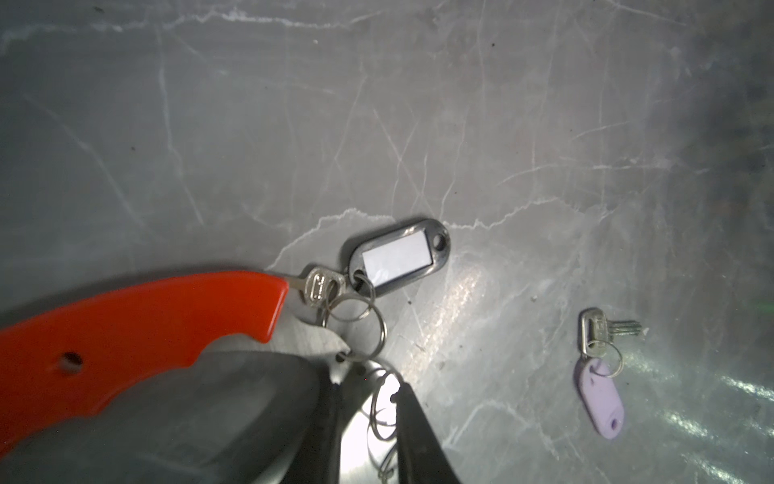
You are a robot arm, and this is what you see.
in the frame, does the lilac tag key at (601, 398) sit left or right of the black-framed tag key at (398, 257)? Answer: right
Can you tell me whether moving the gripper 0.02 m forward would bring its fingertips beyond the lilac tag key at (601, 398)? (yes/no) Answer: no
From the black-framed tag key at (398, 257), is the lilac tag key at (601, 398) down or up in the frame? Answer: down
